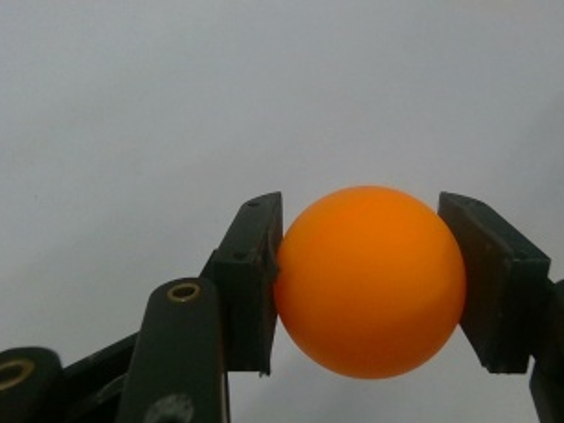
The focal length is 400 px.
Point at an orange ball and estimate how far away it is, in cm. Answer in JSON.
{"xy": [370, 289], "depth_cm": 8.0}
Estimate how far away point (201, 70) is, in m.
0.235
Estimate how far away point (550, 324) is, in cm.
7.3
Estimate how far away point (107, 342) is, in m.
0.172
